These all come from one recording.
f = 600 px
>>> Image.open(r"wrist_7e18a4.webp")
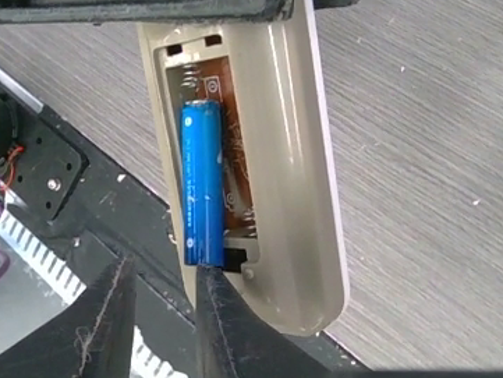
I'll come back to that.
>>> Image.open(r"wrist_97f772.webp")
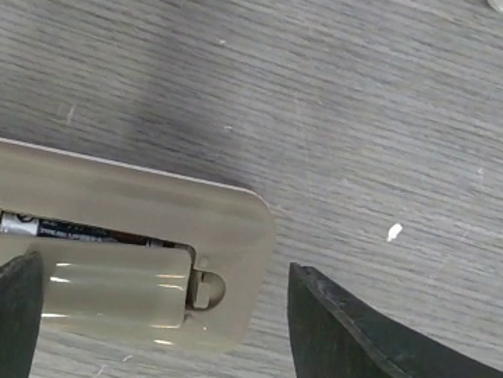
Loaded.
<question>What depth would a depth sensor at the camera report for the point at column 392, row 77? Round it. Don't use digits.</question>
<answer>Seventeen centimetres</answer>
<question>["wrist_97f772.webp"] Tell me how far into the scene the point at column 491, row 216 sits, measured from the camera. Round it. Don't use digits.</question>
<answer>Nineteen centimetres</answer>
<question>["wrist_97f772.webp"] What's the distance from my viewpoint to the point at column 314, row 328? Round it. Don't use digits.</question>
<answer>Twelve centimetres</answer>
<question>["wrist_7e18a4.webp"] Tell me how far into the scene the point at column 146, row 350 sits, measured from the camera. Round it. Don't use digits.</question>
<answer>Forty-eight centimetres</answer>
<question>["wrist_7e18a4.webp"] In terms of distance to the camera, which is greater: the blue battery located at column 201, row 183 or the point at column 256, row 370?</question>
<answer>The blue battery located at column 201, row 183</answer>
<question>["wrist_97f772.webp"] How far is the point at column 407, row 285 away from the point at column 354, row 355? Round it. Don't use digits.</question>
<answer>Ten centimetres</answer>
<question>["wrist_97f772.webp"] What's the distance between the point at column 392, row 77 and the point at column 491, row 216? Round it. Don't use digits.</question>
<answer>Six centimetres</answer>
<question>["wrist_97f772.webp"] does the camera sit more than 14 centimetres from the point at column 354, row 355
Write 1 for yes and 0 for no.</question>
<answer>0</answer>
